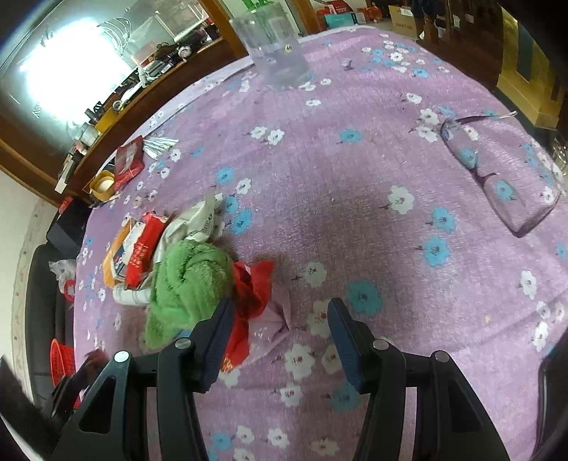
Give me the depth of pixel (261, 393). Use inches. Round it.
6 in
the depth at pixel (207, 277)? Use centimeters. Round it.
14 cm
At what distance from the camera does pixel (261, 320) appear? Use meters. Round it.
0.13 m
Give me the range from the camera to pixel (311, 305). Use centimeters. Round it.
16 cm
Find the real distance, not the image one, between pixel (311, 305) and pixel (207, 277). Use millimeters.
78 mm
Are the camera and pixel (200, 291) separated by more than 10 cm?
Yes
